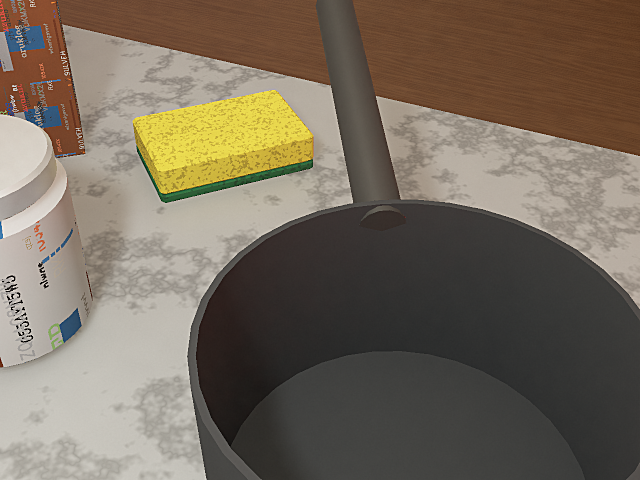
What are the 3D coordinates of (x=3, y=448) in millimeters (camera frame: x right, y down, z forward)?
(-143, 94, 372)

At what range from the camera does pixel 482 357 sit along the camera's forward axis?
0.402 meters

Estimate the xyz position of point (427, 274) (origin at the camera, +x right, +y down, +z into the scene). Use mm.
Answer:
(50, 16, 384)

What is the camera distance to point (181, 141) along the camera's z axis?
52.5cm

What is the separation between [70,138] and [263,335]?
0.255 m

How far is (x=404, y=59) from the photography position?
7.866 ft

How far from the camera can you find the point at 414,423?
381 mm

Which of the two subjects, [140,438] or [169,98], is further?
[169,98]

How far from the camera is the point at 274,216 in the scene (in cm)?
50.9

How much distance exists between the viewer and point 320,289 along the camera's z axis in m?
0.380

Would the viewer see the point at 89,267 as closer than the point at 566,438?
No

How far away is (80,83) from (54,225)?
28.8 cm

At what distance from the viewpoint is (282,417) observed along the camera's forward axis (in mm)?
383

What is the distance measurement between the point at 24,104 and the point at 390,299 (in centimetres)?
28.3

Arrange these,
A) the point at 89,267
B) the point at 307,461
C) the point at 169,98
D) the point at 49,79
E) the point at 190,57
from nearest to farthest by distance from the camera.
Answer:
the point at 307,461
the point at 89,267
the point at 49,79
the point at 169,98
the point at 190,57

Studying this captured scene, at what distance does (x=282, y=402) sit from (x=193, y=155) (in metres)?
0.189

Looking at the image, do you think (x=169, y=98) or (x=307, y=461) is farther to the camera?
(x=169, y=98)

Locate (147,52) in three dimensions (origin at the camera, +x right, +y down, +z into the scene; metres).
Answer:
(-0.143, -0.155, 0.680)

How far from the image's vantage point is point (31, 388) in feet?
1.311

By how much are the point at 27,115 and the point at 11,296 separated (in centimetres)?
19.1

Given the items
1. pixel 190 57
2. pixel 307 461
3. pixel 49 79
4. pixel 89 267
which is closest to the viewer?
pixel 307 461

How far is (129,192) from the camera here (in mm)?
527

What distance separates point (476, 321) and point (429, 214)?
63 millimetres
